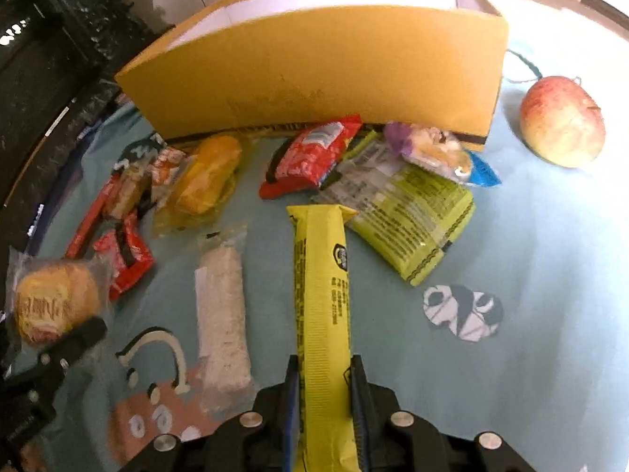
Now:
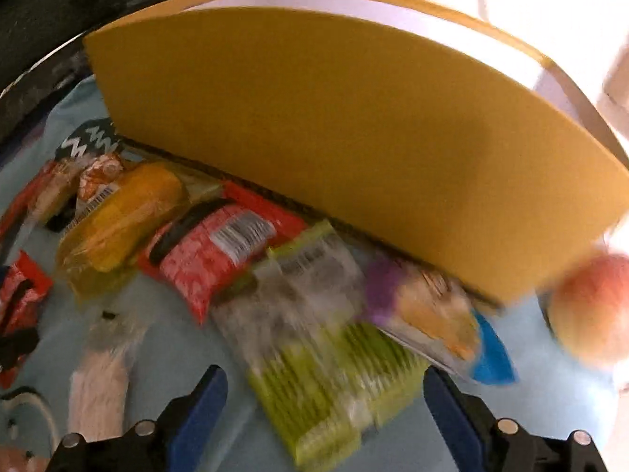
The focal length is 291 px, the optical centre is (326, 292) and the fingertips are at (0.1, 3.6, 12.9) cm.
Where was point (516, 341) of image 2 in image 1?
[508, 165]
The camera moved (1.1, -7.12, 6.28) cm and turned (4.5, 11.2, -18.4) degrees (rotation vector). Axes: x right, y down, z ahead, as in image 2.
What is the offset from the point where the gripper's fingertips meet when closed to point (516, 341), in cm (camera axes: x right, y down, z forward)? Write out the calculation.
Match in image 1: (508, 165)
Lens distortion: too large to triangulate
Estimated depth ≈ 14.6 cm
Right of the camera ≈ 11.5 cm
Down from the camera ≈ 3.0 cm
Offset = (right, down, depth) - fingertips = (11.5, 3.0, 14.6) - (0.1, 3.6, 12.9) = (11.4, -0.6, 1.7) cm
Is that point where the fingertips would close? no
